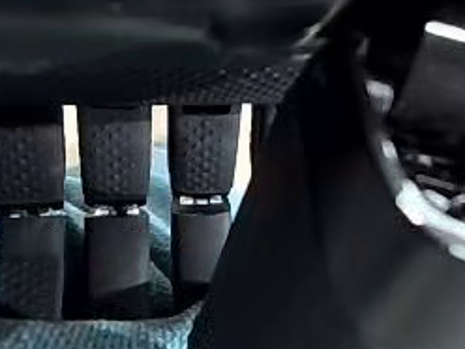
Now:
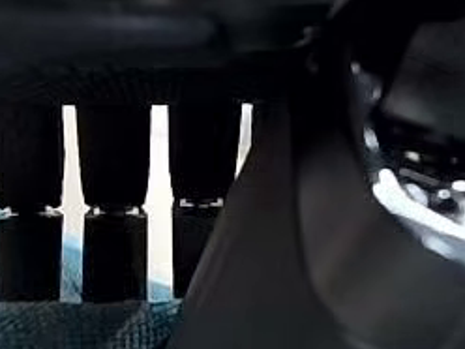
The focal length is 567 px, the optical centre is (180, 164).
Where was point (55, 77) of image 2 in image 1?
on the gripper
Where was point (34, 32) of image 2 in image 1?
on the gripper
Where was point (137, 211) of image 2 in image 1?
on the gripper
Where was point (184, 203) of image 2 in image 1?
on the gripper
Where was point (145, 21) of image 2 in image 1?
on the gripper
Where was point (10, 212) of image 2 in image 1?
on the gripper
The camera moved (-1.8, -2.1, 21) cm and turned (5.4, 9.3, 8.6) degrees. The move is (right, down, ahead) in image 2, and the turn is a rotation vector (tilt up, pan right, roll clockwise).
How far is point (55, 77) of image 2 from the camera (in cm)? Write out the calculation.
Same point in image 1: it moves with the camera, so can't triangulate
Depth by eye ≈ 8.3 cm
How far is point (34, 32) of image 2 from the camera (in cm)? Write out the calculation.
Same point in image 1: it moves with the camera, so can't triangulate
Depth by eye ≈ 6.3 cm
